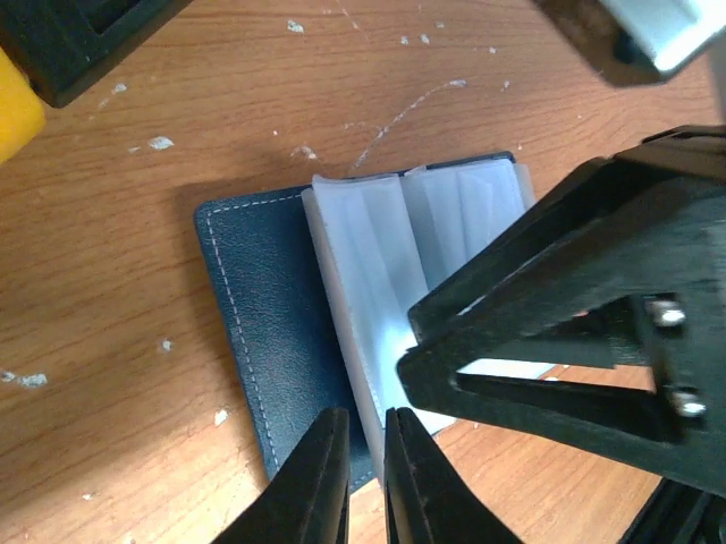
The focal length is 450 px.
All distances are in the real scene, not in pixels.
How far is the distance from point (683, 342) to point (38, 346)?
148 millimetres

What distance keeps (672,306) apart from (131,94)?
5.78 inches

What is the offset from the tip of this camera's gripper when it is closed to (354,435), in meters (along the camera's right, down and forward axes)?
(-0.003, 0.021, 0.058)

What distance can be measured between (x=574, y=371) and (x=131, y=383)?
8.28 inches

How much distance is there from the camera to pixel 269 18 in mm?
156

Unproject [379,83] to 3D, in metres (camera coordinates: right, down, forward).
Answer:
(0.008, -0.077, 0.180)

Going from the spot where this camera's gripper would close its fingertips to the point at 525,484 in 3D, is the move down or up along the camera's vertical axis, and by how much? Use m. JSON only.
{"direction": "down", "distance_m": 0.064}

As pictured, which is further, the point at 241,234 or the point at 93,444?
the point at 241,234

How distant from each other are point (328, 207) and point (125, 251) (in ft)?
0.199

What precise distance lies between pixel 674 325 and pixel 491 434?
0.127 m

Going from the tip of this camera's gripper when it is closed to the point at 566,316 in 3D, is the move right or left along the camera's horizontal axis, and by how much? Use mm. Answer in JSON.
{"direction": "right", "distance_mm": 42}

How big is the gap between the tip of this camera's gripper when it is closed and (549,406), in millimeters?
48

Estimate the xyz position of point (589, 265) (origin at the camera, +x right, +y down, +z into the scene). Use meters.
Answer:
(0.045, -0.002, 0.087)

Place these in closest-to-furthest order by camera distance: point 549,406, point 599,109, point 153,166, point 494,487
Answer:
point 549,406, point 153,166, point 494,487, point 599,109

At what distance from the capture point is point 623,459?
10.2 cm

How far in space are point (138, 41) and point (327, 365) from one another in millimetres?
107

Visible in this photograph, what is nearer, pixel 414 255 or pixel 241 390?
pixel 241 390

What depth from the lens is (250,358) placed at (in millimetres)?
137

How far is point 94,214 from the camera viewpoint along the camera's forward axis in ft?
0.398

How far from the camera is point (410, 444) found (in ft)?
0.244

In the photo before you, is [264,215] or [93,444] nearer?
[93,444]

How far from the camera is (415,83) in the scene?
0.190 metres

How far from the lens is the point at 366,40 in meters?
0.178

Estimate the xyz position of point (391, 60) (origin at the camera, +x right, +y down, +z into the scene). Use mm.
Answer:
(14, -89, 184)

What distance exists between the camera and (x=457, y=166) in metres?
0.193

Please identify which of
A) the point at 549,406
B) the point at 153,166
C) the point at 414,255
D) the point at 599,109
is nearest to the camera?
the point at 549,406

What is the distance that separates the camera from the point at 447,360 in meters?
0.112
